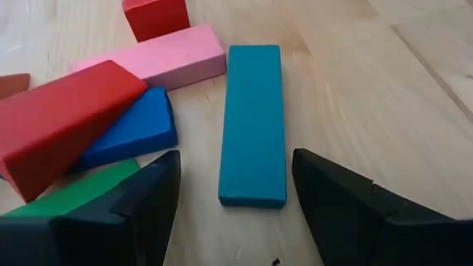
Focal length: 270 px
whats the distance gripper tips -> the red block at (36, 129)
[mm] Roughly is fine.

about 74mm

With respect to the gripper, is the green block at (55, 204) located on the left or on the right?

left

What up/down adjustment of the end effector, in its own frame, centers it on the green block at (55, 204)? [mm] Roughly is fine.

down 7mm

